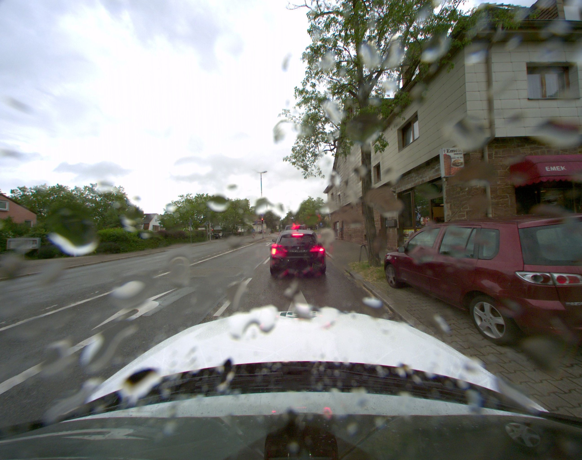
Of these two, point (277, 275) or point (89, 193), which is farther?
point (89, 193)

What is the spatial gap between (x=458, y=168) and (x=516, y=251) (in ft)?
17.6

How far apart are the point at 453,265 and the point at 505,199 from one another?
5.47 meters

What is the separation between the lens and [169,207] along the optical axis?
185 ft

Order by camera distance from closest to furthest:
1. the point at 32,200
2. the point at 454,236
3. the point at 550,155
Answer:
1. the point at 454,236
2. the point at 550,155
3. the point at 32,200

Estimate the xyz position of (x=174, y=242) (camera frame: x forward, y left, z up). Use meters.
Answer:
(26.44, 14.65, -1.63)

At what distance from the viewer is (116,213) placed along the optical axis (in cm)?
4070

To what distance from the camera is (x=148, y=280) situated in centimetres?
678

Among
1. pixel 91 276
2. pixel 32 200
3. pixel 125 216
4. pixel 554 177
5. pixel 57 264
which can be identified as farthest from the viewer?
pixel 32 200

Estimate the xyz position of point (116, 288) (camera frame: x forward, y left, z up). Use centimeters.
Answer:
(597, 490, -161)

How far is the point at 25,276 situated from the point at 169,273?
24.0 feet

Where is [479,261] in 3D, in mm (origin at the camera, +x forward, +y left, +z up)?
(2829, -2390, -422)

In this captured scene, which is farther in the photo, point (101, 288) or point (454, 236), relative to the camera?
point (101, 288)

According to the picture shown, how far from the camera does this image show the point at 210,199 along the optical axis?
5678 centimetres

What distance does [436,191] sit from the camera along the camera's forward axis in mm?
8453

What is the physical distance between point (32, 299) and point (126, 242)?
1626cm

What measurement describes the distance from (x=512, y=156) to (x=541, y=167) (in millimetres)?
858

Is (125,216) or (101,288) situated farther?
(125,216)

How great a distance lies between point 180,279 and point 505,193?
406 inches

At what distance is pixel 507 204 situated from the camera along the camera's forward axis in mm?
6612

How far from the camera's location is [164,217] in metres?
58.8

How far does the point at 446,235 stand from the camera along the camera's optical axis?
3.49 meters

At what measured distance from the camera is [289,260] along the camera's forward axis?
668 centimetres
